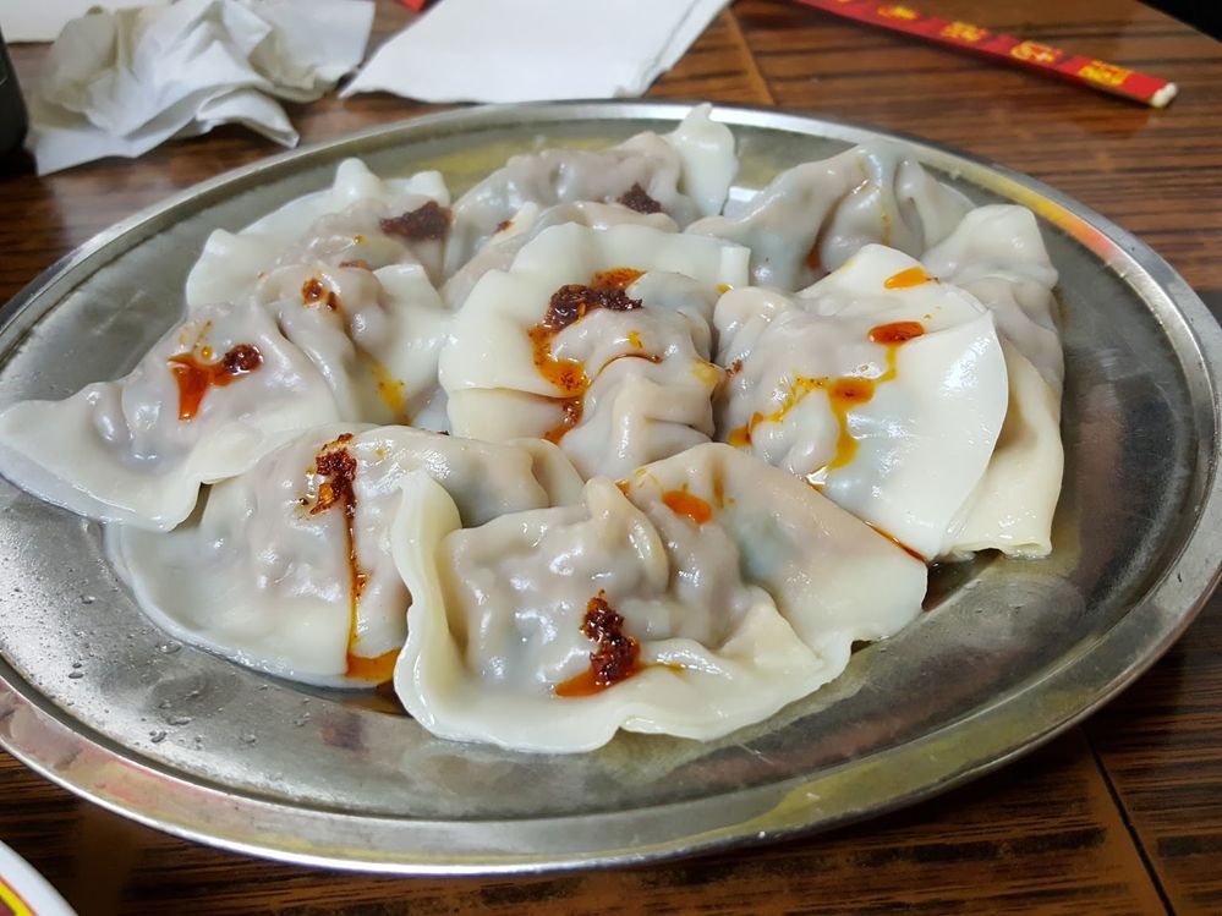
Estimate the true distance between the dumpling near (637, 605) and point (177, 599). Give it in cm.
Roughly 8.6 centimeters.

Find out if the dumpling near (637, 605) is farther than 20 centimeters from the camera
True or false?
True.

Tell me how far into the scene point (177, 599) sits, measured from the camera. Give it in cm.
Roughly 30.2 centimeters.

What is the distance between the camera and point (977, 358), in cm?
Roughly 30.7 centimeters.

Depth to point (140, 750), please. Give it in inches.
Roughly 10.5 inches.

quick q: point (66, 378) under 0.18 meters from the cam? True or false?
False.

